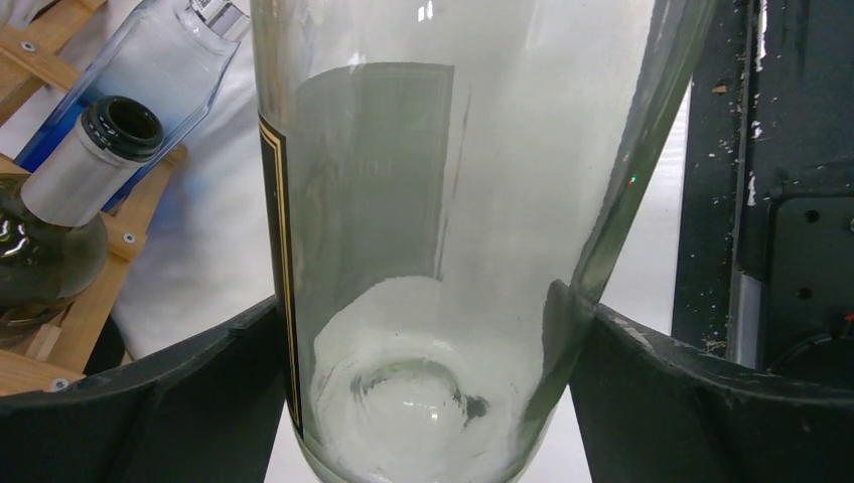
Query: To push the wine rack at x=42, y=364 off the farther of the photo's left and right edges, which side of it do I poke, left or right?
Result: left
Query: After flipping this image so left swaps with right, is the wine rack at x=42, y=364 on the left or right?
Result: right
